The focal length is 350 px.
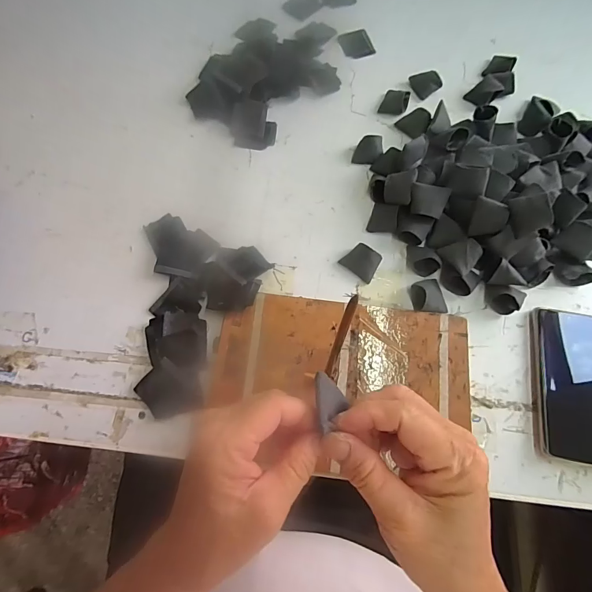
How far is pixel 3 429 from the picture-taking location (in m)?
0.376

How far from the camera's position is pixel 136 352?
400 millimetres

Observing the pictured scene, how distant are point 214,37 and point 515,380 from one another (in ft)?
2.220

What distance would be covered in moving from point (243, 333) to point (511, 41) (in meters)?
0.632

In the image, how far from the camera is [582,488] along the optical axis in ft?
1.163

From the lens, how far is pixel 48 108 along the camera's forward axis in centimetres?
52.7

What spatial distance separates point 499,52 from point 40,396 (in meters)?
0.798

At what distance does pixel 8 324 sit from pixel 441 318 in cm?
50.1

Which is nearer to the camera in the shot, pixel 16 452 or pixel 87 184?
pixel 87 184

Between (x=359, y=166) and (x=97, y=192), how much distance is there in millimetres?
358

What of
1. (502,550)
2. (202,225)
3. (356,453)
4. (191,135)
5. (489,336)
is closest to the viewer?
(356,453)

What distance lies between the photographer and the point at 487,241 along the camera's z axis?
1.342 ft

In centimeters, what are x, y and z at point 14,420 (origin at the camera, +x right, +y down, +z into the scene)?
(-29.9, 13.2, 37.7)

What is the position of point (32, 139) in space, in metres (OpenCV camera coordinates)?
(-0.373, -0.222, 0.502)

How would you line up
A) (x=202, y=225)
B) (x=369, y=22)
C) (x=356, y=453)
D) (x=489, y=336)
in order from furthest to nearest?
(x=369, y=22)
(x=202, y=225)
(x=489, y=336)
(x=356, y=453)

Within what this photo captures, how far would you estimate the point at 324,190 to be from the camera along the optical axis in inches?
18.95

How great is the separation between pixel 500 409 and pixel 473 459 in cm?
25.3

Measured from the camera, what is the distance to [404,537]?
6.80 inches

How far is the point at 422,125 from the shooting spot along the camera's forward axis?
0.499 metres

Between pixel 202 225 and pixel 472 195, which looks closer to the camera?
pixel 472 195

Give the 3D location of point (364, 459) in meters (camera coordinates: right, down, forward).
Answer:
(0.036, 0.086, 0.185)

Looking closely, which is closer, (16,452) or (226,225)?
(226,225)

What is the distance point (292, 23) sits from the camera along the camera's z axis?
0.588 metres
